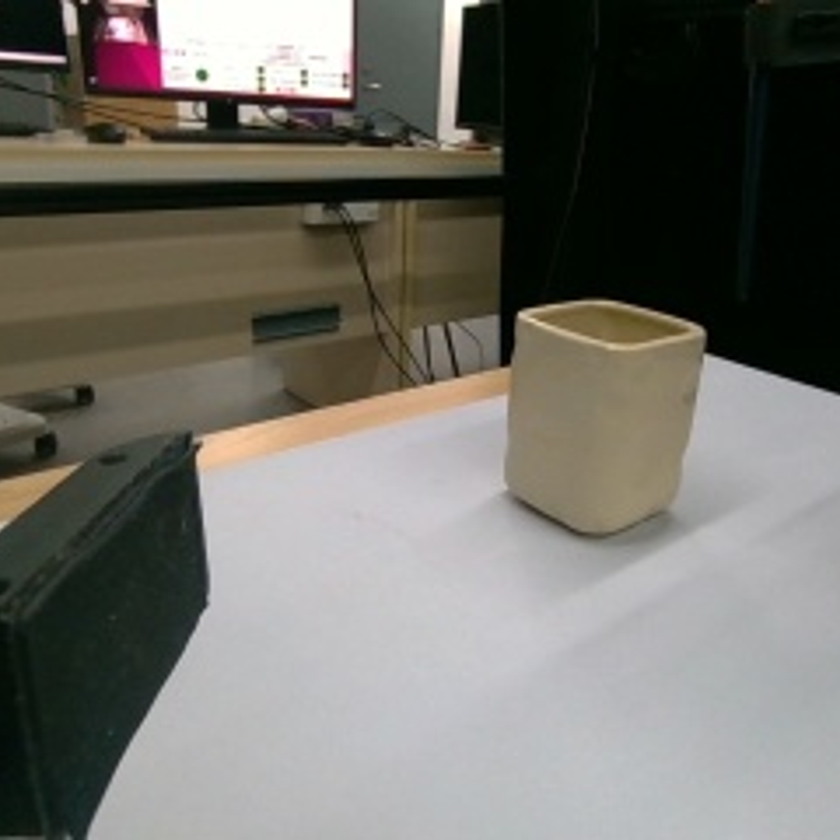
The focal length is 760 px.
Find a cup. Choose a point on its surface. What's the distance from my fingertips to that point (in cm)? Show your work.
Where the fingertips would meet: at (513, 470), depth: about 11.4 cm
Cup: at (603, 362), depth: about 36.3 cm
Ahead = object depth - fingertip depth = 36.3 - 11.4 = 24.9 cm
Right of the fingertips: about 6.4 cm
Down from the fingertips: about -3.5 cm
Straight-line distance = sqrt(ahead^2 + right^2 + down^2) = sqrt(24.9^2 + 6.4^2 + (-3.5)^2) = 25.9 cm
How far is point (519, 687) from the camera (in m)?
0.297
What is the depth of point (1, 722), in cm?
6.1
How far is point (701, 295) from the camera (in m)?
1.320
